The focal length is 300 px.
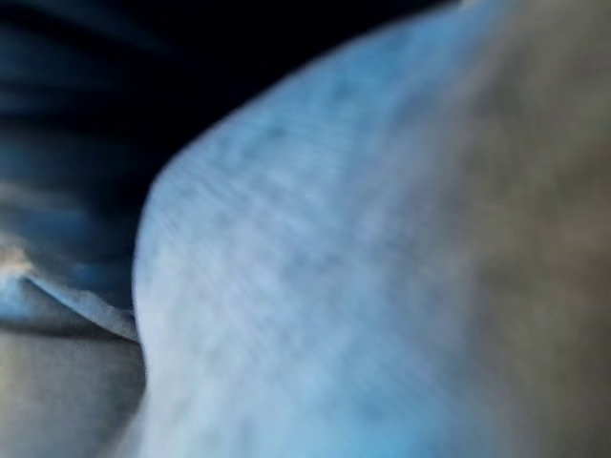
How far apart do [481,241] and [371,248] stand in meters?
0.021

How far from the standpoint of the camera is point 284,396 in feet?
0.210

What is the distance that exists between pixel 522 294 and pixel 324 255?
38 mm

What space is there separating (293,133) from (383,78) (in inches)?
1.03

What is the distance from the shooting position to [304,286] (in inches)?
2.73

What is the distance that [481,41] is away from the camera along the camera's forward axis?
6.1cm

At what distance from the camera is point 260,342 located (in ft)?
0.228

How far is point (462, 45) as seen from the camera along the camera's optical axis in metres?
0.061

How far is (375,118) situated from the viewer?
2.64 inches

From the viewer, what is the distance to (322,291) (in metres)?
0.068

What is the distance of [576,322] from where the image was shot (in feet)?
0.162

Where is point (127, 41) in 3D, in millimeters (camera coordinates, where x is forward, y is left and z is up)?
(58, 32, 39)

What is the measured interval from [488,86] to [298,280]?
5.7 cm

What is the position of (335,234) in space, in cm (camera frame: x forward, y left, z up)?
(6.9, -1.0, 0.2)

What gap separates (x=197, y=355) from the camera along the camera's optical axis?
0.257 ft

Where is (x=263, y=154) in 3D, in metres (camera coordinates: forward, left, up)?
(0.080, 0.007, 0.024)

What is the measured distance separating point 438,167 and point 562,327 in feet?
0.118

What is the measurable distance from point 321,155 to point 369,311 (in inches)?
1.49
